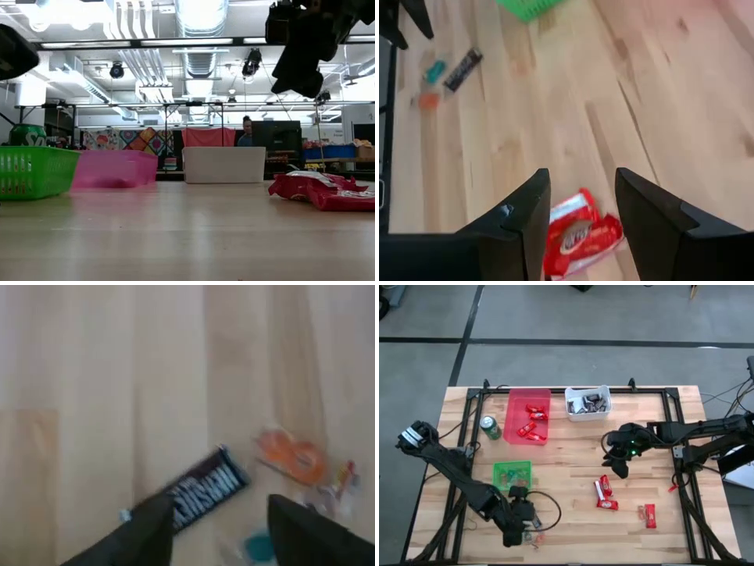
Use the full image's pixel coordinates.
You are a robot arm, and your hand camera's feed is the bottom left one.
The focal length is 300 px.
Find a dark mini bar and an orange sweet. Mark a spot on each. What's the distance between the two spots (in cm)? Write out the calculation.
Dark mini bar: pixel (208, 488), depth ≈ 17.3 cm
Orange sweet: pixel (292, 456), depth ≈ 18.9 cm
Gap across the image ≈ 5.6 cm
Depth gap = 18.9 - 17.3 = 1.6 cm
Distance = √(gap across the image² + depth gap²) = √(5.6² + 1.6²) = 5.8 cm
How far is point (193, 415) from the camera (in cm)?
18.8
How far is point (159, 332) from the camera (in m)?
0.193
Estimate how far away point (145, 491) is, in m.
0.178
